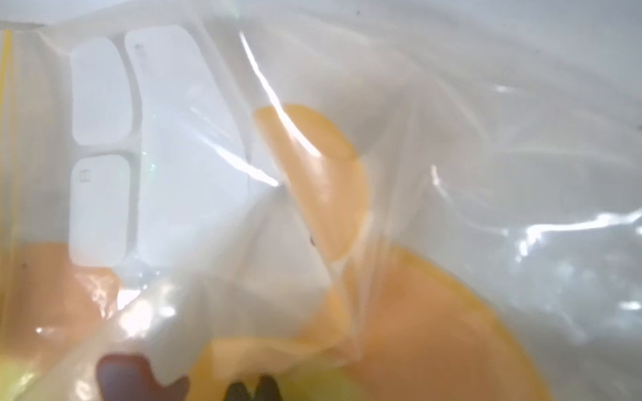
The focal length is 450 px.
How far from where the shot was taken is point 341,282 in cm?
10.1

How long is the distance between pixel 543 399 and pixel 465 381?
0.51 inches

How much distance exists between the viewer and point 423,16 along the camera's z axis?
107mm

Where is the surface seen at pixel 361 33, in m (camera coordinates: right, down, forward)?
(0.009, -0.038, 0.109)

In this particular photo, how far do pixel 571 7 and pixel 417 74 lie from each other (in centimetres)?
3.3

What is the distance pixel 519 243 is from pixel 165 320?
0.252 ft

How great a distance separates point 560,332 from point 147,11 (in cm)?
12.0

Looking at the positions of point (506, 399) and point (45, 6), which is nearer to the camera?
point (506, 399)

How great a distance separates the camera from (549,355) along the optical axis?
0.318 feet

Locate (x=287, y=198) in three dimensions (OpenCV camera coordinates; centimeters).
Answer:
(-0.8, -0.1, 10.5)

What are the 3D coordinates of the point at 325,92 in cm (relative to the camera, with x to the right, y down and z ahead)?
(0.1, -2.5, 10.7)

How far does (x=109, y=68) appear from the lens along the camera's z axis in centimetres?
11.6

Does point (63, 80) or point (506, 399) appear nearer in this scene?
point (506, 399)

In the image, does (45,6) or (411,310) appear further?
(45,6)

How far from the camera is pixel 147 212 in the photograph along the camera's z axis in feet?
0.362

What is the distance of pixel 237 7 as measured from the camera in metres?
0.113

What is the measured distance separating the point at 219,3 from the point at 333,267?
7.0 cm

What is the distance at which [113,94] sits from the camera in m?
0.115

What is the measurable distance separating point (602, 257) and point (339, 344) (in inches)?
2.05

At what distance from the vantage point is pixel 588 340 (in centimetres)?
9.6

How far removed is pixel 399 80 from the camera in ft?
0.349
